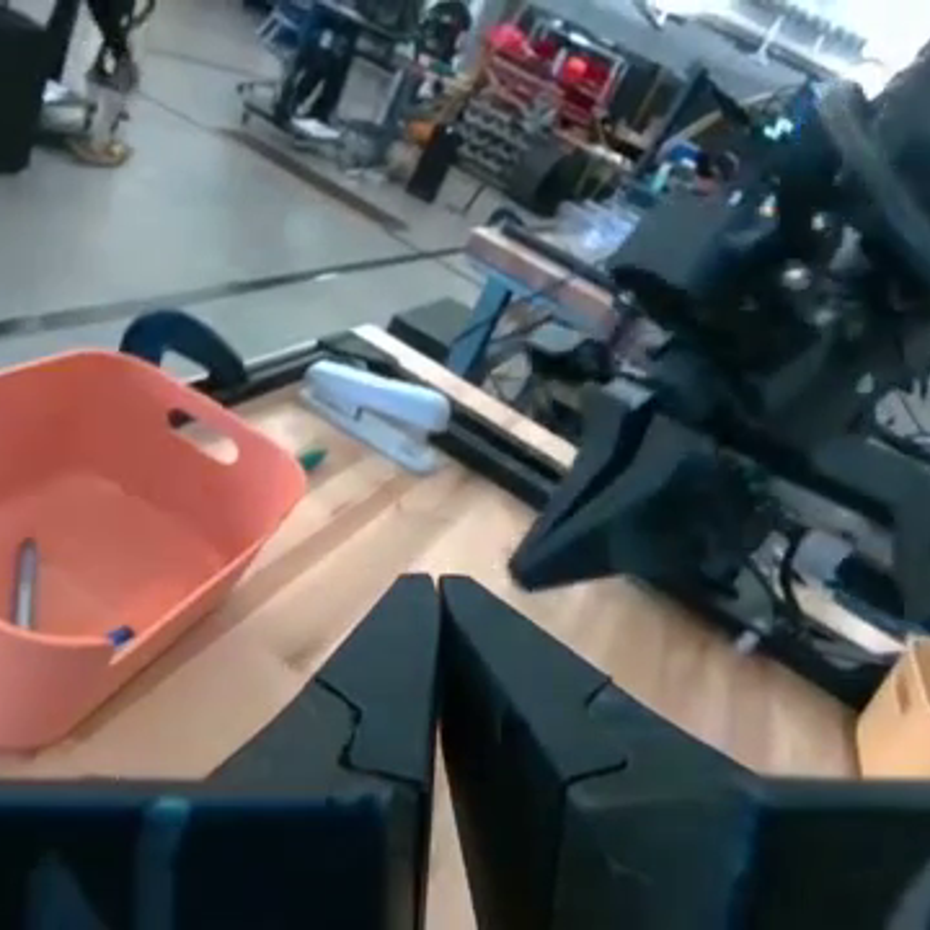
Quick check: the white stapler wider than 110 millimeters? No
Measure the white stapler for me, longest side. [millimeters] About 113 millimeters
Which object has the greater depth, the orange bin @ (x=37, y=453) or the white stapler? The white stapler
